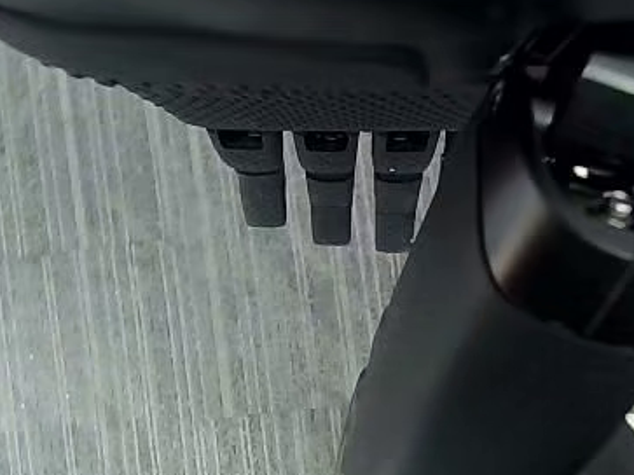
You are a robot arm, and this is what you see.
distance camera to the surface at (103, 226) - 67.7 cm
camera-to-surface at (379, 416) distance - 9.5 cm
lens-to-surface at (161, 390) distance - 65.7 cm
extra camera distance the surface at (86, 184) compared to the surface at (495, 399) - 60.8 cm
depth reading for the surface at (74, 465) - 67.5 cm
